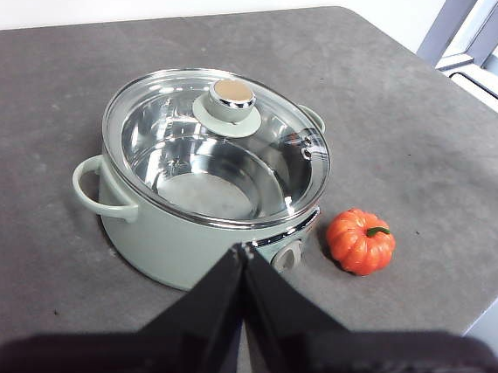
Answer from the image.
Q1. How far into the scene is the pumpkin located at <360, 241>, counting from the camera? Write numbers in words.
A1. forty-seven centimetres

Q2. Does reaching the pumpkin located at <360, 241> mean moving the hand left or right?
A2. right

